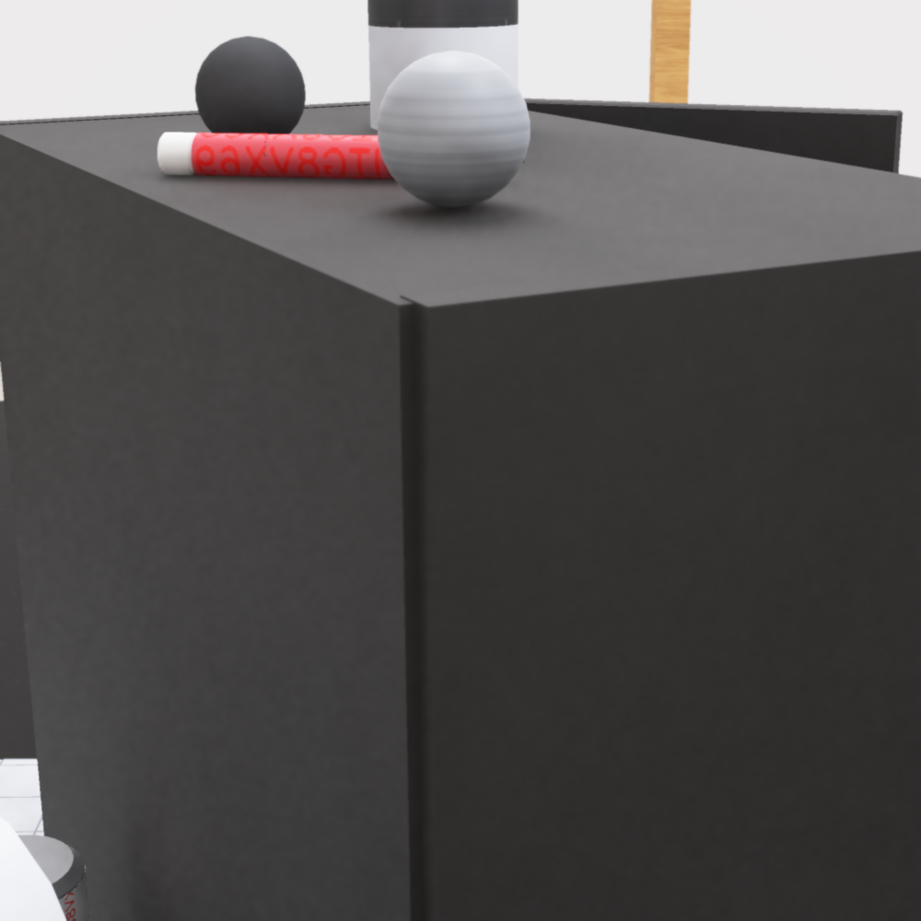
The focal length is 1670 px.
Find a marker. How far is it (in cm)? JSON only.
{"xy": [272, 156], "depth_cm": 52.7}
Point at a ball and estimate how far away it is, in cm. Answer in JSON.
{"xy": [453, 129], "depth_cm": 44.6}
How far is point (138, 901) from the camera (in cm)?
63.8
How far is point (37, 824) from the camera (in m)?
0.93
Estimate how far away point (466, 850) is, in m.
0.38
